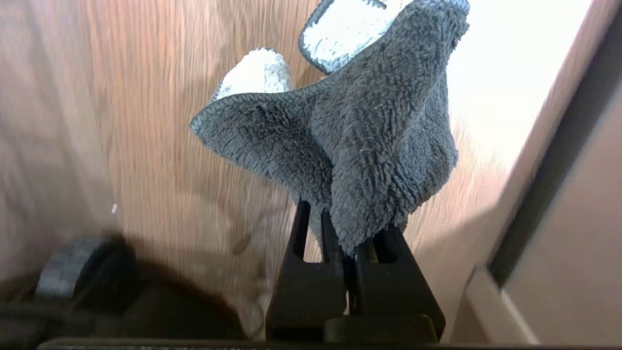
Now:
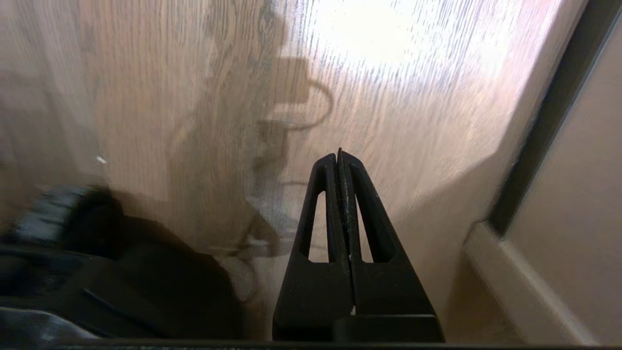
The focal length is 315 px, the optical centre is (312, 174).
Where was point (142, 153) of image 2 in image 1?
[153, 203]
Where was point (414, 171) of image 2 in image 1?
[415, 220]
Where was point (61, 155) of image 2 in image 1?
[78, 204]
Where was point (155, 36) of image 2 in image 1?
[165, 100]
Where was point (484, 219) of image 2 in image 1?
[484, 267]
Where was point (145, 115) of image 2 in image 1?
[156, 170]
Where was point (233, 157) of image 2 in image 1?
[240, 208]
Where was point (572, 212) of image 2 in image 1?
[568, 279]
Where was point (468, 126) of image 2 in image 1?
[468, 179]
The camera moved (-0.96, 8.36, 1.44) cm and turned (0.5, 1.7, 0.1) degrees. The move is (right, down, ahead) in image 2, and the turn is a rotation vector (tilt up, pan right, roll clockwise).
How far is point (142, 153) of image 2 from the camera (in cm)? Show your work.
Same point in image 1: (153, 203)
Lens distortion: small
Corrected for the turn = (153, 203) rotated by (-0.5, -1.7, -0.1) degrees = (141, 207)
Shift in y = 207 - 153 = 54 px
Pixels from centre = 207 - 174 = 33 px
Depth = (focal length × move down - pixels from centre × move ahead) / shift = (315 × 8.36 - 33 × 1.44) / 54 = (2633.4 - 47.52) / 54 = 2585.88 / 54 = 47.9 cm
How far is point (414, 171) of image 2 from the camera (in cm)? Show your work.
Same point in image 1: (415, 220)
Lens distortion: small
Corrected for the turn = (415, 220) rotated by (-0.5, -1.7, -0.1) degrees = (405, 222)
Shift in y = 222 - 171 = 51 px
Pixels from centre = 222 - 174 = 48 px
Depth = (focal length × move down - pixels from centre × move ahead) / shift = (315 × 8.36 - 48 × 1.44) / 51 = (2633.4 - 69.12) / 51 = 2564.28 / 51 = 50.3 cm
